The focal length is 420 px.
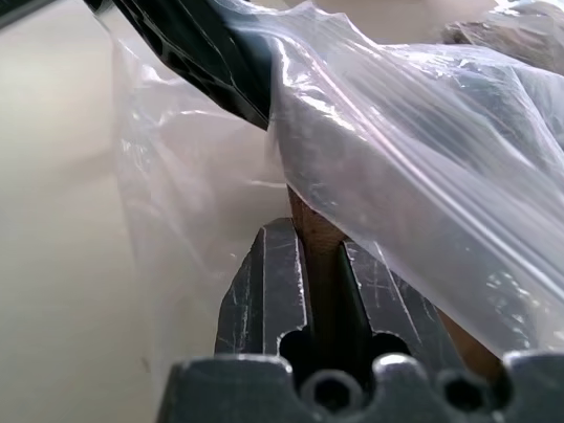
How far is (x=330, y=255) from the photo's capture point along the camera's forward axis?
0.084 metres

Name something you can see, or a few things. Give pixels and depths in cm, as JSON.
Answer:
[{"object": "soft cap", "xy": [319, 251], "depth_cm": 8.5}]

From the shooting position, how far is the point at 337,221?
84 millimetres

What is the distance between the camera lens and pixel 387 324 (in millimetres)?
64

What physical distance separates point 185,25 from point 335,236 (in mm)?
69

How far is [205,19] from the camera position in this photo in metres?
0.106

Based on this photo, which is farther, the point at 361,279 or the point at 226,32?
the point at 226,32

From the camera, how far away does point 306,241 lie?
87mm

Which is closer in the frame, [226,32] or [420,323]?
[420,323]

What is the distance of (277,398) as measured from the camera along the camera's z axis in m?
0.056

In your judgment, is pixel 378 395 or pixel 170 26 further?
pixel 170 26

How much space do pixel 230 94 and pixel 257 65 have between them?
1.1 cm

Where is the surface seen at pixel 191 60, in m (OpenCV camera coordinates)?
(-0.024, -0.041, 0.111)

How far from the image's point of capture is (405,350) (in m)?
0.061

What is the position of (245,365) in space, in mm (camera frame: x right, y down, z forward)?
(-5, 23, 61)

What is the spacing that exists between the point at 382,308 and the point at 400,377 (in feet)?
0.036

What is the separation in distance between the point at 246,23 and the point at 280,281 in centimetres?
7.2

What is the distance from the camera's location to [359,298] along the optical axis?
69mm
